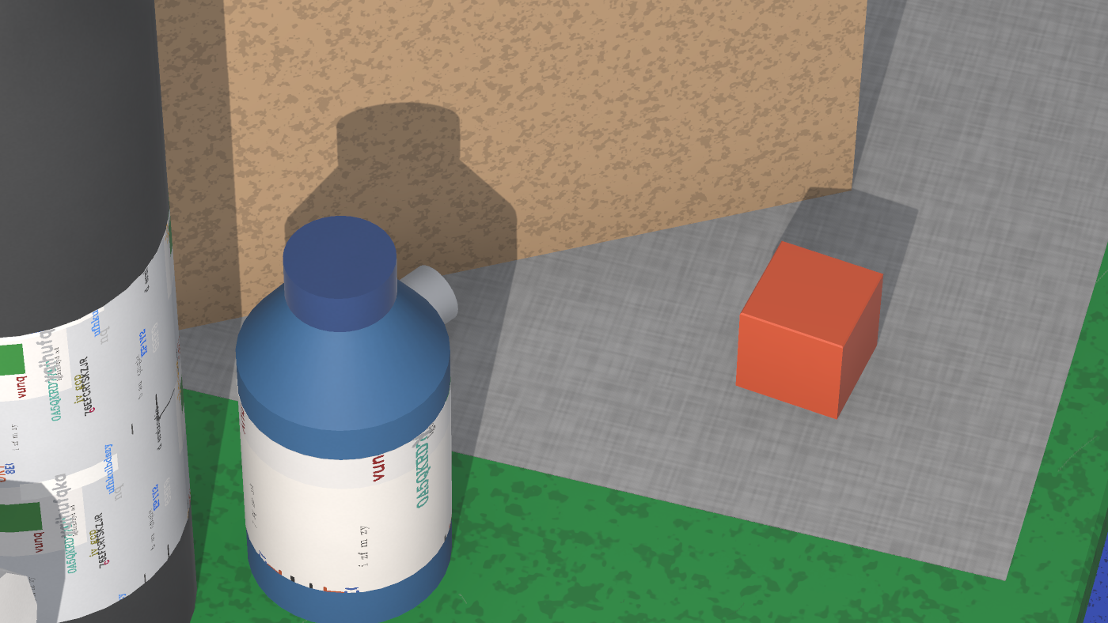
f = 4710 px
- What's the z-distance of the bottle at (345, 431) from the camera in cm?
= 125
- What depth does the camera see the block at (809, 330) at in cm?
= 134
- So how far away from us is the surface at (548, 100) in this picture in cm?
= 136
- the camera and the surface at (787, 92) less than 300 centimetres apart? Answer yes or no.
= yes
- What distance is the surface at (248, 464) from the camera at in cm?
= 128
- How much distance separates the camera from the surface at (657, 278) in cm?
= 140
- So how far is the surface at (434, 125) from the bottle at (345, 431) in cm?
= 14
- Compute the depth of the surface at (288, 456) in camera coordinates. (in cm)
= 126
